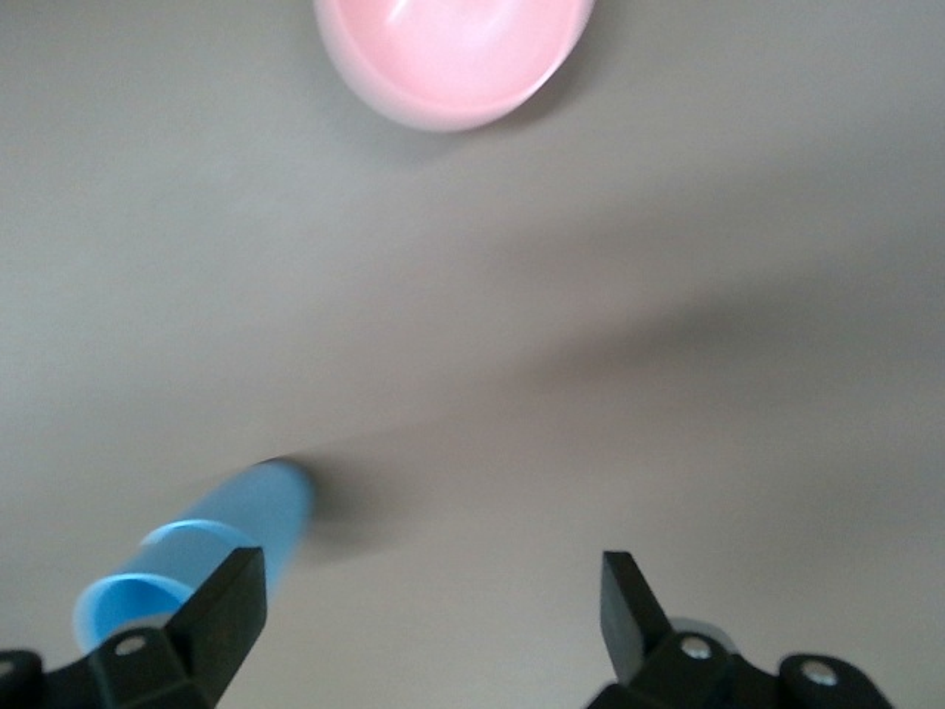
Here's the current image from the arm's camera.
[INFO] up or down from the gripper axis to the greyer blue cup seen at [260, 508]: down
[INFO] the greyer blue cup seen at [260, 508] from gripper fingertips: 24 cm
